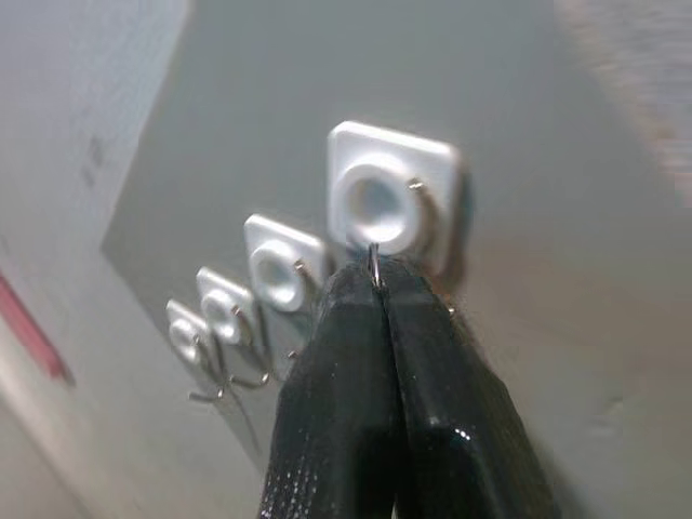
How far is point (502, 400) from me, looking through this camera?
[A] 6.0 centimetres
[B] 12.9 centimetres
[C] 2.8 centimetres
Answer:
A
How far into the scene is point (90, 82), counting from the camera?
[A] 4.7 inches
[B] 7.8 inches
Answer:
B
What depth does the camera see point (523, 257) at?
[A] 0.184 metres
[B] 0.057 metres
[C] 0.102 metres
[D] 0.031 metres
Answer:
C
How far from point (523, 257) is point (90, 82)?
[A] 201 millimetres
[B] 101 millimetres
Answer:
A
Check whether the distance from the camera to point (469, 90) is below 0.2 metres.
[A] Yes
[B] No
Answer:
A
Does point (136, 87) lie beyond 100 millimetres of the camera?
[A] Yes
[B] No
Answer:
A
